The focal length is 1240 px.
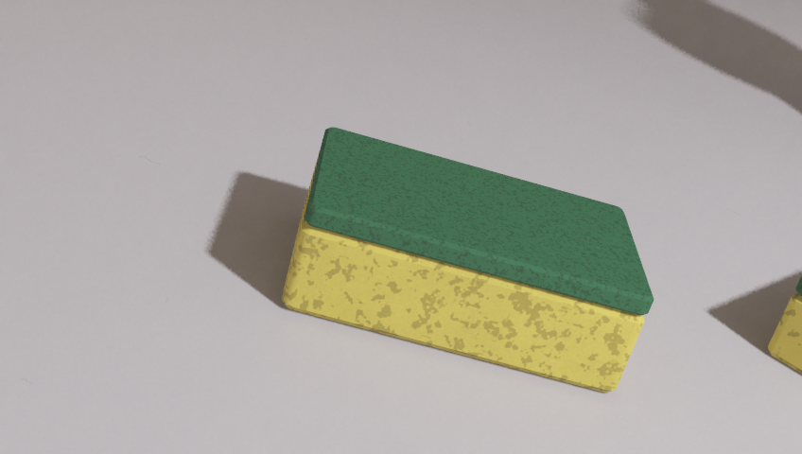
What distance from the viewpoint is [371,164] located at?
14.18 inches

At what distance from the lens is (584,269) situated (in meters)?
0.336

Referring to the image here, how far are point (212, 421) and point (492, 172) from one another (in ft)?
0.450

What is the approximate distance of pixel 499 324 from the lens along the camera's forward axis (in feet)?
1.100

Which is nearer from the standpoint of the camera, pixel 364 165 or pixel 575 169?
pixel 364 165

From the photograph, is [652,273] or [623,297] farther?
[652,273]

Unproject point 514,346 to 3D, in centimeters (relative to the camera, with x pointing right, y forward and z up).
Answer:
(3.1, 33.8, -3.3)

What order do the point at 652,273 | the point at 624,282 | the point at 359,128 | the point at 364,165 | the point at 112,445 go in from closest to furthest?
1. the point at 112,445
2. the point at 624,282
3. the point at 364,165
4. the point at 652,273
5. the point at 359,128

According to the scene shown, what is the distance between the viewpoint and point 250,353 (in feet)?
1.023

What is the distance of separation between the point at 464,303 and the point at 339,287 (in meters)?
0.034

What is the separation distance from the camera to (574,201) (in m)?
0.380

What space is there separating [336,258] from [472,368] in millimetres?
48

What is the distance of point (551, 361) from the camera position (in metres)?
0.340

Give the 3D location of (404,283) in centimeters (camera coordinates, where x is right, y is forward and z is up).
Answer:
(0.1, 33.1, -1.5)

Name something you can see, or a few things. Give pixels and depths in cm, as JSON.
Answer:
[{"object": "sponge", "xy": [468, 262], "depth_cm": 32.8}]

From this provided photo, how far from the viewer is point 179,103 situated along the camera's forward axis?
0.447m

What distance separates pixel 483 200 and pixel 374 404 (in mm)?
80

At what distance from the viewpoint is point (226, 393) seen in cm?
29.3
